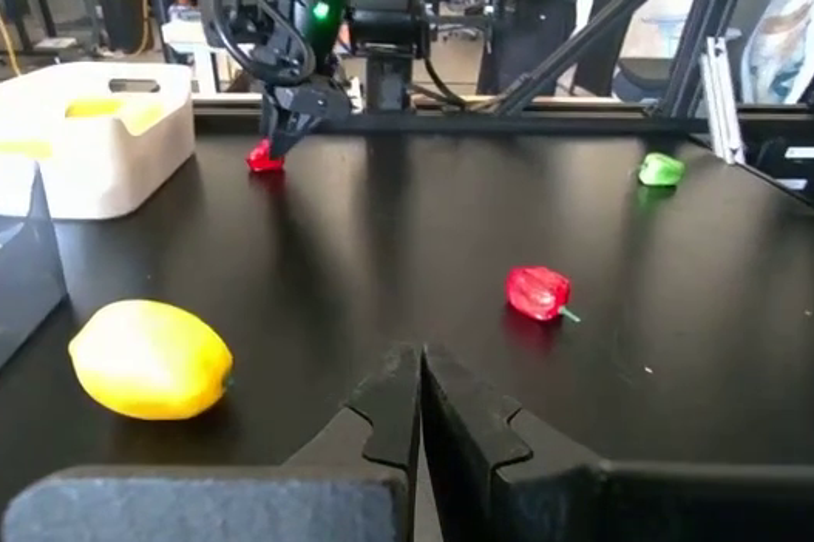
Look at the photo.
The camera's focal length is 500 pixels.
Coming at the small red pepper at [536, 287] from the same side as the yellow lemon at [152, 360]: is that the right or left in the camera image? Return JSON.
Answer: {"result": "left"}
Suppose a caption reads 'the small red pepper at [536, 287] appears on the right side of the yellow lemon'. Is the caption in error? Return JSON.
Answer: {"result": "no"}
The white bin at [111, 155] would fall on which page of a book spread, left or right, if the image is printed mirrored? Return JSON.
Answer: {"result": "right"}
Left or right: which direction should I push the white bin at [111, 155] to widen its gap from the photo's centre line? Return JSON.
Answer: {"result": "left"}
